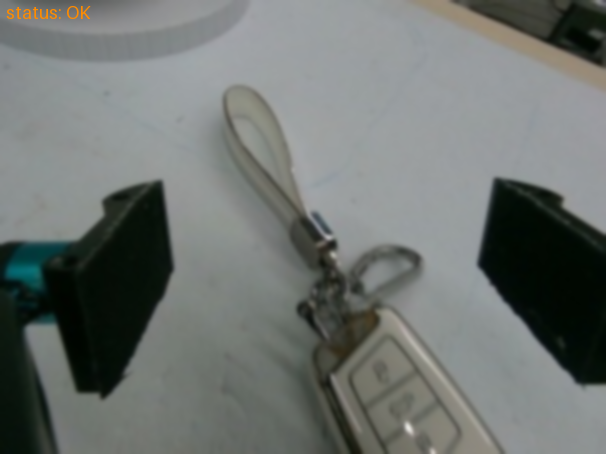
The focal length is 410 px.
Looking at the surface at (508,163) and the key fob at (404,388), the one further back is the surface at (508,163).
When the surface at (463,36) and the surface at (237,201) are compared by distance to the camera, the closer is the surface at (237,201).
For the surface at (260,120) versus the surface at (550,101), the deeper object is the surface at (550,101).
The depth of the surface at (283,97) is 209 mm.
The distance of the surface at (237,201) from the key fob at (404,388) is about 93 mm.
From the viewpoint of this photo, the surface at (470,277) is 165 mm away.
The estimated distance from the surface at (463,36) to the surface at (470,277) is 186 mm.
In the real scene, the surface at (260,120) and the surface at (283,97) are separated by 32 mm, point to point.
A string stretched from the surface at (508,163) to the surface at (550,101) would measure 72 mm.
